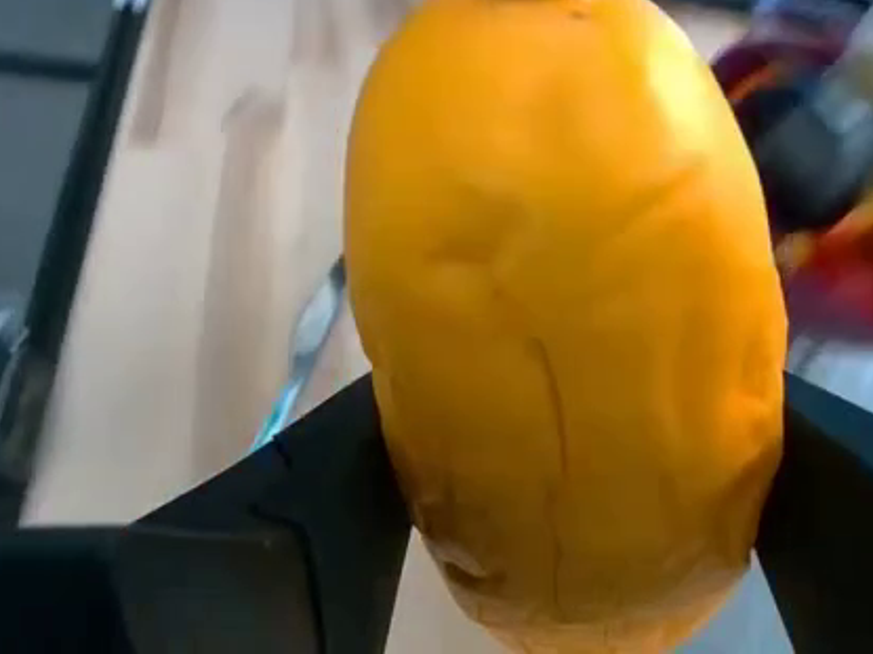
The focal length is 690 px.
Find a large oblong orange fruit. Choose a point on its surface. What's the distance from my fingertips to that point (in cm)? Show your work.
Where the fingertips would meet: pixel (586, 388), depth ≈ 10.9 cm
Large oblong orange fruit: pixel (569, 305), depth ≈ 6.6 cm
Forward = object depth - fingertip depth = 6.6 - 10.9 = -4.3 cm
Right of the fingertips ≈ -0.6 cm
Down from the fingertips ≈ -1.5 cm
Straight-line distance = √(forward² + right² + down²) = √((-4.3)² + (-0.6)² + (-1.5)²) = 4.6 cm
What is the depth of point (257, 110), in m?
0.457
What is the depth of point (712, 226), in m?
0.067
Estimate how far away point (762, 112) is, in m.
0.241
